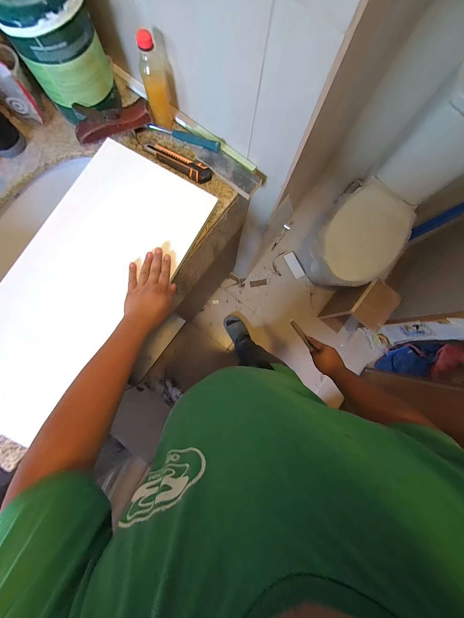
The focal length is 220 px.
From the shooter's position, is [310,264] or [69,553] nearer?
[69,553]

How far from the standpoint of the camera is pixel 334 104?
1.040m

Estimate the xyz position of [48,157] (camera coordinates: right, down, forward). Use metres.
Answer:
(-0.473, -0.392, 0.566)

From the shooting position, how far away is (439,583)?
0.399 feet

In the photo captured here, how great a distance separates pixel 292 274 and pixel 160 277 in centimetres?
116.2

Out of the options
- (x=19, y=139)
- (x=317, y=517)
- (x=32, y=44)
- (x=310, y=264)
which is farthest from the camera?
(x=310, y=264)

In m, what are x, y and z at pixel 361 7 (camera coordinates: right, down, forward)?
(0.162, -0.380, 0.275)

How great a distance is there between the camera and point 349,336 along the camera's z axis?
1449 mm

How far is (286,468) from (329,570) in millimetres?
62

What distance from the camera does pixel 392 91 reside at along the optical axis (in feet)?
3.254

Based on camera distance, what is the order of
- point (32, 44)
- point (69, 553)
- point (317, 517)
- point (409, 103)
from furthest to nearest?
1. point (409, 103)
2. point (32, 44)
3. point (69, 553)
4. point (317, 517)

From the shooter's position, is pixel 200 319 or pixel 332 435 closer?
pixel 332 435

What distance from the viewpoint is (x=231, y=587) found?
0.135 metres

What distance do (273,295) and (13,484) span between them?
1.363 m

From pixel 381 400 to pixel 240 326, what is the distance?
0.978 metres

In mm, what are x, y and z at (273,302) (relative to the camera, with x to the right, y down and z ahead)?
(277, -43, 1473)

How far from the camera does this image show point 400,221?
1.045 m

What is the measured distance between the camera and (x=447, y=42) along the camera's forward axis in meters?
0.800

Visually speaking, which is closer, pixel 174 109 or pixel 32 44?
pixel 32 44

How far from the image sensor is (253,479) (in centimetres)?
19.3

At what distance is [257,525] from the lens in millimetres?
161

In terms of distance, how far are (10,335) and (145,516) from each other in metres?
0.542

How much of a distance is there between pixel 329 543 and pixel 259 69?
0.723 metres
